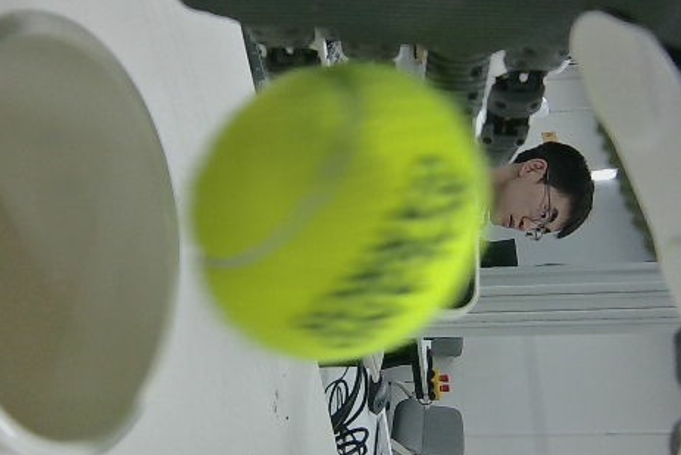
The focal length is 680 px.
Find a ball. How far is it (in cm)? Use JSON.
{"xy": [344, 184], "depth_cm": 11.0}
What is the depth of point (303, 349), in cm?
12.5
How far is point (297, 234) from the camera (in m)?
0.113
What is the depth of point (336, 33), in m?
0.104
